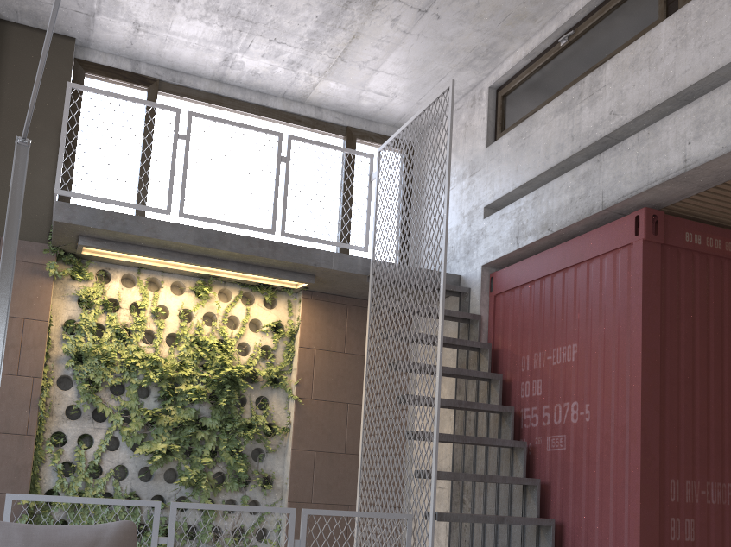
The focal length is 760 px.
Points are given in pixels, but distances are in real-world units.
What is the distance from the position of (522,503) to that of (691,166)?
8.86 feet

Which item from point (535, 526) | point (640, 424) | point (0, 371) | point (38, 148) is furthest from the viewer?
point (38, 148)

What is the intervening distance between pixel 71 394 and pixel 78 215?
166 centimetres

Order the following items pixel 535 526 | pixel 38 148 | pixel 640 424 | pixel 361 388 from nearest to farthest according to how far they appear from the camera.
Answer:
pixel 640 424 → pixel 535 526 → pixel 38 148 → pixel 361 388

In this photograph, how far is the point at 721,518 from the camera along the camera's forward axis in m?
5.10

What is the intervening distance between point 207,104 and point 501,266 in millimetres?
3338

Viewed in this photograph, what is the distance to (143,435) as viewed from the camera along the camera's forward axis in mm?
6759

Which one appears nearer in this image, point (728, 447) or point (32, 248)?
point (728, 447)

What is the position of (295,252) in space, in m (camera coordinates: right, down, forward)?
(-0.62, -0.18, 6.72)

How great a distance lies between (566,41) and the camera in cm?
659

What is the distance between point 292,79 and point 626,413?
15.2ft

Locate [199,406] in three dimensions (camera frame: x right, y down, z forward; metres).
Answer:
(-1.58, 1.25, 7.03)

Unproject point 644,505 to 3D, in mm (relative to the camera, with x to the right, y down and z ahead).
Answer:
(1817, 1505, 4834)

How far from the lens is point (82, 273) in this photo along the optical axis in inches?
270

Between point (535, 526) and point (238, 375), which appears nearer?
point (535, 526)

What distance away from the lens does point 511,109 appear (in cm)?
726

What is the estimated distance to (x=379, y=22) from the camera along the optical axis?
22.5ft

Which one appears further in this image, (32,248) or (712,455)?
(32,248)

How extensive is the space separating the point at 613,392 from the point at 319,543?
3254mm

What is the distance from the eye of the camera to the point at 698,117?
4954mm

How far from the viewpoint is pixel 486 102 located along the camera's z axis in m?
7.51

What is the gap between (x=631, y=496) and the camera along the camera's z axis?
4.91 m

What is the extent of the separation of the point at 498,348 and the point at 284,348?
214 centimetres
